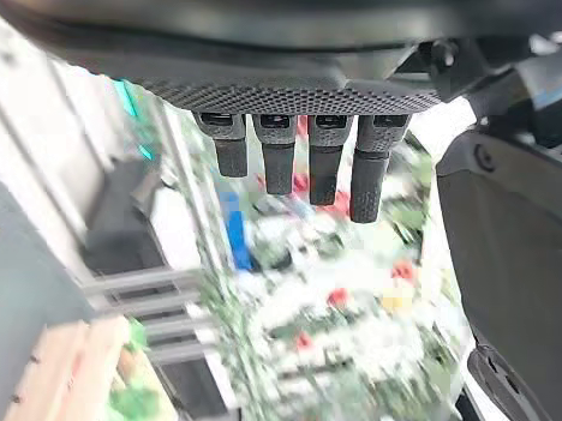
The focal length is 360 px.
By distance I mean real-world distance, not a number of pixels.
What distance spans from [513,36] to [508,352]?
0.211ft

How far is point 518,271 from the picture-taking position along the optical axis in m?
0.07

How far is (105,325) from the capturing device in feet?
2.17

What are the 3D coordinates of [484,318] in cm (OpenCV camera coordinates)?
(4.6, 2.4, 7.9)

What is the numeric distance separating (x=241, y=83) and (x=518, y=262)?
59 millimetres

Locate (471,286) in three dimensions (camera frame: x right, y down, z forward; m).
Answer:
(0.043, 0.017, 0.079)

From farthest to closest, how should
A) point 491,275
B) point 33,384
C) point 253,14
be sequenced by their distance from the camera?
point 33,384, point 491,275, point 253,14

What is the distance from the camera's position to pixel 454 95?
62 mm

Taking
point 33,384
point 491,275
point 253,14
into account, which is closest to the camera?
point 253,14

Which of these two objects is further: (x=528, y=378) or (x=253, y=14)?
(x=528, y=378)

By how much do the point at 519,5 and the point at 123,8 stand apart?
51mm

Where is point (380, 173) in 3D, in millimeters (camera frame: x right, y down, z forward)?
(45, -17, 161)

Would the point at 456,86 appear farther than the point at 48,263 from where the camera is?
No

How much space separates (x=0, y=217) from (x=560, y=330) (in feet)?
2.46

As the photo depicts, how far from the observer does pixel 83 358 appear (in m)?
0.61

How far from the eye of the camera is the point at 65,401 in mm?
551

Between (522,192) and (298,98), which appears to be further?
(298,98)

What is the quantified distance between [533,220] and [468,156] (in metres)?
0.02

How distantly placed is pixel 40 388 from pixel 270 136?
0.65m

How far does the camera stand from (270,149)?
0.521ft

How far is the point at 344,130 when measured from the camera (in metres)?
0.13

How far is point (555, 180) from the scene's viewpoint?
5.2cm

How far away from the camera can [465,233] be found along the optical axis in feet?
0.25
